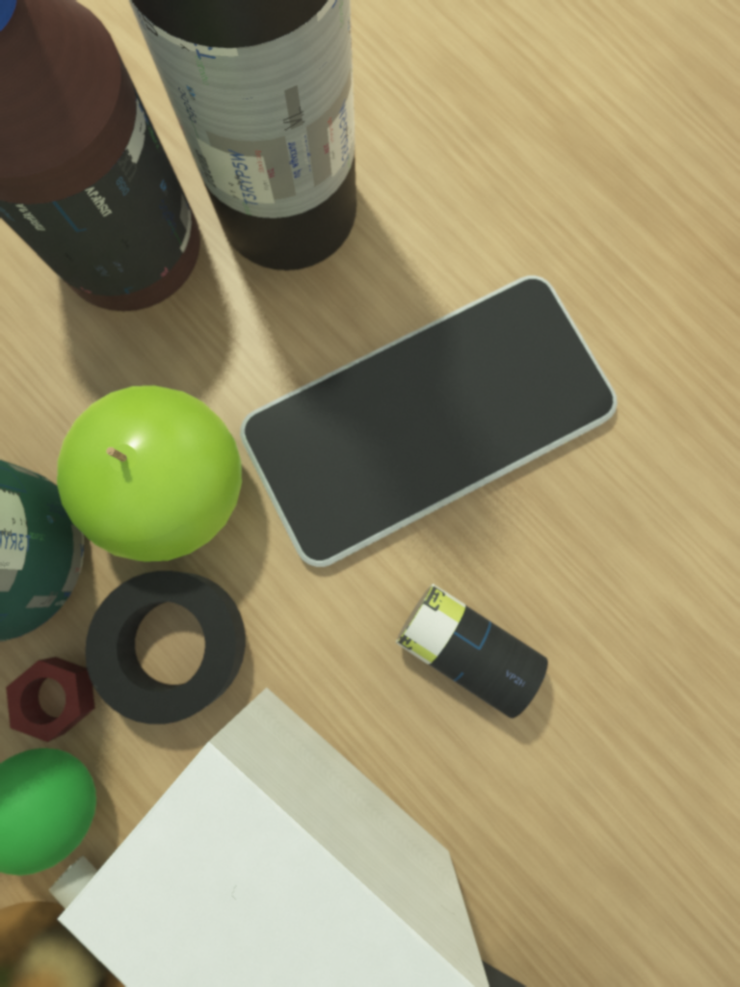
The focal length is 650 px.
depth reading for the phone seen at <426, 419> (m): 0.259
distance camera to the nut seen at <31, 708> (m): 0.244
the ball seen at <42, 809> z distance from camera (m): 0.211
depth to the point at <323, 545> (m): 0.252
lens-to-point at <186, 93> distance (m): 0.185
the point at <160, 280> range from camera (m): 0.261
